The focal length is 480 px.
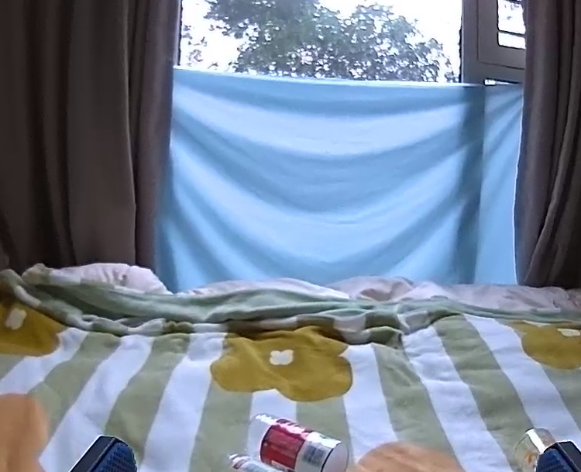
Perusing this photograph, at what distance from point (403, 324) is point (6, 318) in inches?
30.91

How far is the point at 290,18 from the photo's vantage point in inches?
51.48

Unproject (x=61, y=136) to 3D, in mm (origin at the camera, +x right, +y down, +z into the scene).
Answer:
(-593, -273, 1126)

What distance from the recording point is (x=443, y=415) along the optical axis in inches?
24.96

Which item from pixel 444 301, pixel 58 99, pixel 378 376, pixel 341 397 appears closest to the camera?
pixel 341 397

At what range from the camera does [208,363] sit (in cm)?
78.7

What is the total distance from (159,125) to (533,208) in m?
1.038

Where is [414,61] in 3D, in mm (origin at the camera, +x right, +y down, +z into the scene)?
(358, -534, 1341)

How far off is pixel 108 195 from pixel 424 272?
3.025 feet

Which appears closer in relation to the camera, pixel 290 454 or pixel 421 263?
pixel 290 454

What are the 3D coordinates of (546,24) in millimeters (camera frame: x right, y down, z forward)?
(682, -619, 1101)

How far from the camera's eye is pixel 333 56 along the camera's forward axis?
4.373ft

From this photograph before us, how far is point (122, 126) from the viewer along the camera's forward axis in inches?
43.60

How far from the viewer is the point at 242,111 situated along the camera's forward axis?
1318mm

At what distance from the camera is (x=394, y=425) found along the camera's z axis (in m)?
0.627

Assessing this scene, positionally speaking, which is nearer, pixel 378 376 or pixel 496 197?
pixel 378 376

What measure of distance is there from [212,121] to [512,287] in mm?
934

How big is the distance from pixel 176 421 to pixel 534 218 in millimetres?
1092

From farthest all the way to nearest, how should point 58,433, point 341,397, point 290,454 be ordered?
point 341,397 > point 58,433 > point 290,454

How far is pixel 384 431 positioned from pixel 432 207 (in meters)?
0.891

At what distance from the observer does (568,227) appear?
1.178 metres

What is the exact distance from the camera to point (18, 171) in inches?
44.73

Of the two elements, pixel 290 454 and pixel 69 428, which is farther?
pixel 69 428
